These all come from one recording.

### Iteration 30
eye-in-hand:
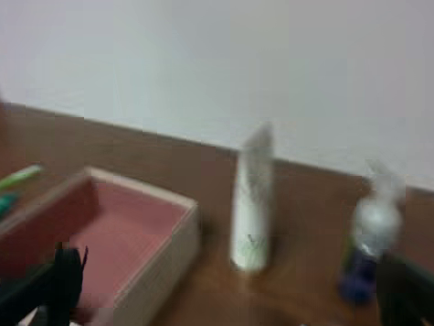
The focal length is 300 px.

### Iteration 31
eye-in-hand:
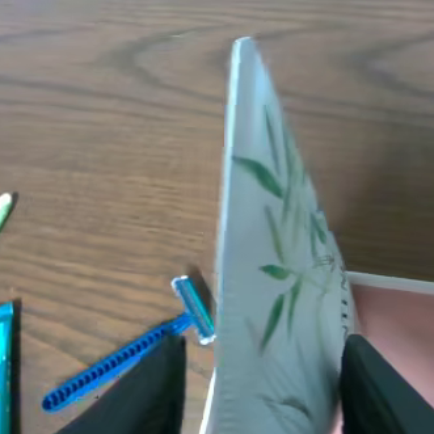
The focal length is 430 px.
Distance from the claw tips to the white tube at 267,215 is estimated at 3.8 cm.
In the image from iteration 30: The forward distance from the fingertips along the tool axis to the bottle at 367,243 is 18.5 cm.
